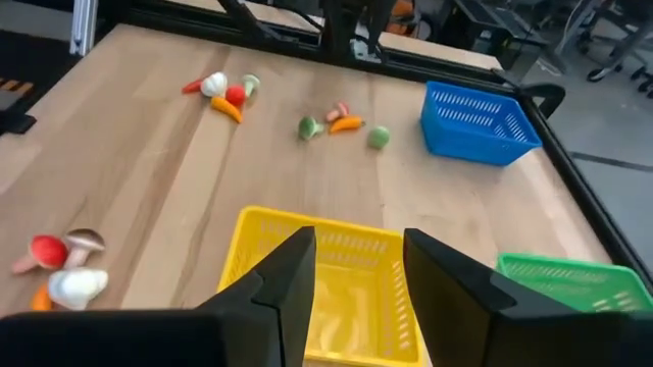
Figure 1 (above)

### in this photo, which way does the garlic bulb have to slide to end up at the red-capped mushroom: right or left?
left

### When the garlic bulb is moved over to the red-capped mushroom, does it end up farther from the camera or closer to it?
closer

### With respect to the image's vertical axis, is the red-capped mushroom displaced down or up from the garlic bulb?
down

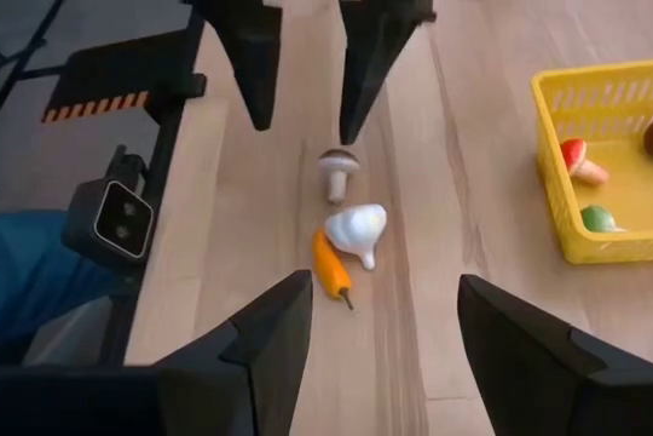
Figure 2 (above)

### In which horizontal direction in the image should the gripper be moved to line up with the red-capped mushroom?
right

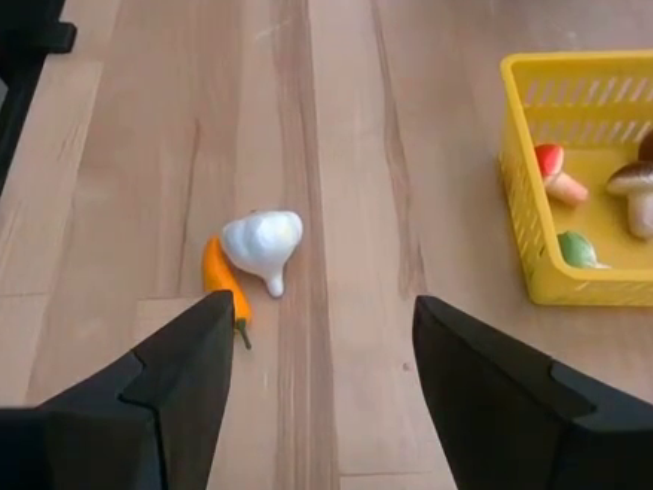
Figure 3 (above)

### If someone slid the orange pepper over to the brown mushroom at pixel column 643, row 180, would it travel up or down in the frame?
up

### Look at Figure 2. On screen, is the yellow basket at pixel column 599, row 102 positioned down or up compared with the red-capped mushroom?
up

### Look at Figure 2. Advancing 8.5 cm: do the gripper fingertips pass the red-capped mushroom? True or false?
false

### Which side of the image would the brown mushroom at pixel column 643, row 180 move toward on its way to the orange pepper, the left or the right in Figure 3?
left

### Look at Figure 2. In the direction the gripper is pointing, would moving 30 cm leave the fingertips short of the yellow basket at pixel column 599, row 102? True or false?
false

